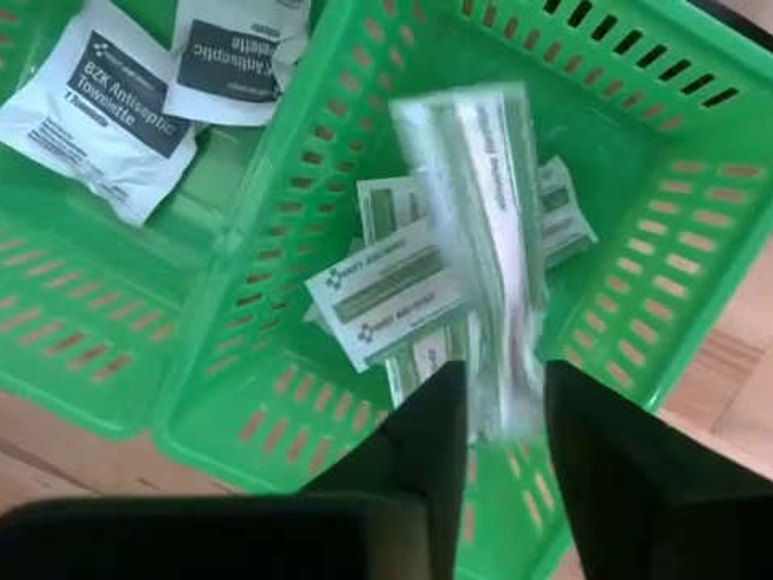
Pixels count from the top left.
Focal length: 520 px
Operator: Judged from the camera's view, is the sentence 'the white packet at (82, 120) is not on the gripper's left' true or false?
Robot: false
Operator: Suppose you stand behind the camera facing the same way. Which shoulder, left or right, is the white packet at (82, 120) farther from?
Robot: right
